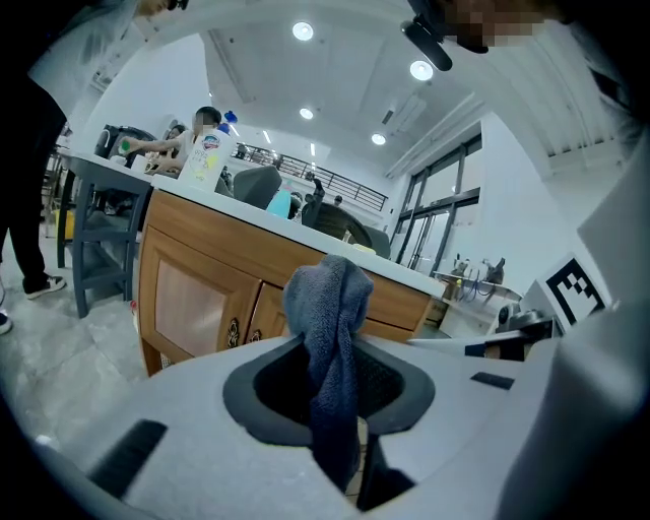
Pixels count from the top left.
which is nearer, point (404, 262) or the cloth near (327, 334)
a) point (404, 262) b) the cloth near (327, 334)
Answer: b) the cloth near (327, 334)
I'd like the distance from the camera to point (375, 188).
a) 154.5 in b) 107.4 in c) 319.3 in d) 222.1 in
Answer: d) 222.1 in
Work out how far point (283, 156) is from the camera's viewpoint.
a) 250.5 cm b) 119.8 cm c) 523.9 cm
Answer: c) 523.9 cm
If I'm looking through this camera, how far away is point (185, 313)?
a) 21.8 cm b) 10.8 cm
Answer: a) 21.8 cm
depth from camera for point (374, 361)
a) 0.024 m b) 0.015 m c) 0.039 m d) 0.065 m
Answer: d) 0.065 m
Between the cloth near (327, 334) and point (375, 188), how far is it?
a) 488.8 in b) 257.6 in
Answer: b) 257.6 in
